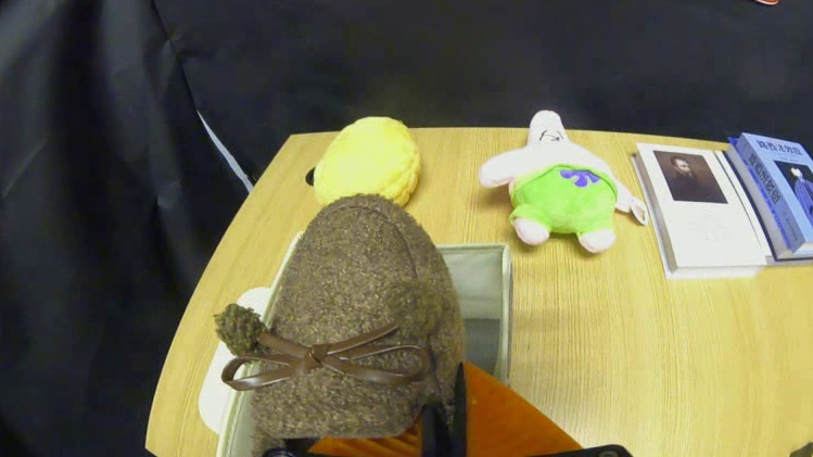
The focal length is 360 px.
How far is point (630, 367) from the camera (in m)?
0.336
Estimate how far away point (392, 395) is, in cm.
10.2
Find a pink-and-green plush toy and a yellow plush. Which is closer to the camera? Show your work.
Pink-and-green plush toy: at (569, 195), depth ≈ 39.2 cm
Yellow plush: at (371, 163), depth ≈ 46.8 cm
Depths: 39.2 < 46.8
Closer: pink-and-green plush toy
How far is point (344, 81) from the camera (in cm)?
70.3
